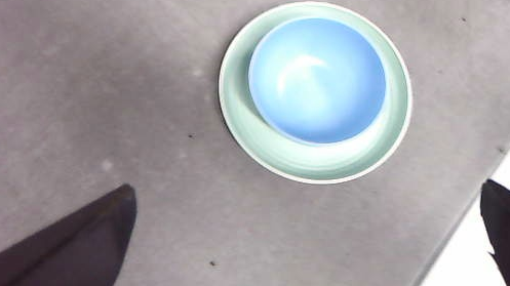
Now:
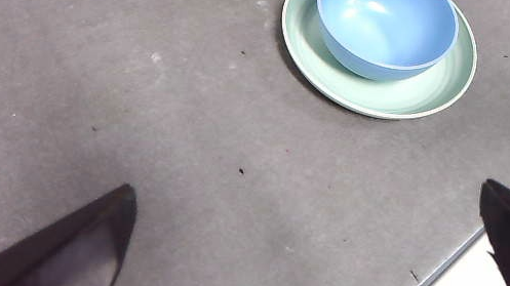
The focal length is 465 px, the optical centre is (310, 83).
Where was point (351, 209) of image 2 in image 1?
[316, 273]
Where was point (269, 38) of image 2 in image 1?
[213, 113]
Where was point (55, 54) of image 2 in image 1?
[10, 189]
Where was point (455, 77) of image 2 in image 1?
[394, 113]
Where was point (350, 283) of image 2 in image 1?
out of view
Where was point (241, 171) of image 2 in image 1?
[212, 264]
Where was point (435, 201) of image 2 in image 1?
[389, 244]
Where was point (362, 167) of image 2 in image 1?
[321, 229]
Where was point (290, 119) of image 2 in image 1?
[248, 197]
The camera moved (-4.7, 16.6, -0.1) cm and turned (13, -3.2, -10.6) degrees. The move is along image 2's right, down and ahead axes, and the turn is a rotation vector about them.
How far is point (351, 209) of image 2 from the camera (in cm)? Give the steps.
In image 1: (316, 273)
Lens distortion: small
With the camera's turn undone = (316, 273) rotated by (-13, 3.2, 10.6) degrees = (294, 411)
Shift in y = 411 - 209 = 202 px
Pixels from centre = 411 - 83 = 328 px
Depth = (focal length * move down - pixels from centre * move ahead) / shift = (465 * 16.6 - 328 * (-0.1)) / 202 = (7719 - (-32.8)) / 202 = 7751.8 / 202 = 38.4 cm
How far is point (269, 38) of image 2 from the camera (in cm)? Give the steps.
In image 1: (213, 113)
Lens distortion: small
With the camera's turn undone = (213, 113) rotated by (-13, 3.2, 10.6) degrees = (223, 204)
Shift in y = 204 - 38 = 166 px
Pixels from centre = 204 - 83 = 121 px
Depth = (focal length * move down - pixels from centre * move ahead) / shift = (465 * 16.6 - 121 * (-0.1)) / 166 = (7719 - (-12.1)) / 166 = 7731.1 / 166 = 46.6 cm
